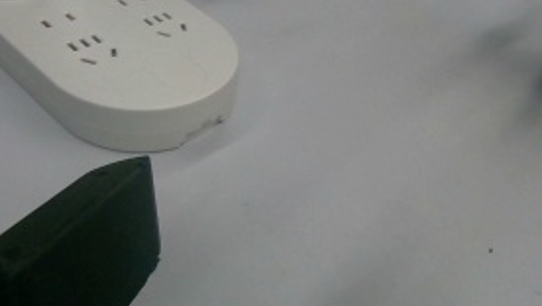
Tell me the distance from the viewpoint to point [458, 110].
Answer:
28.7 cm
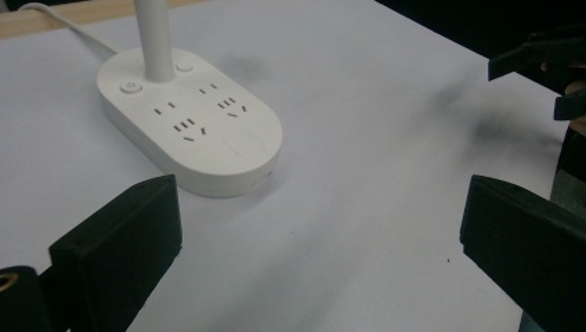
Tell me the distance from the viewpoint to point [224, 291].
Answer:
18.8 cm
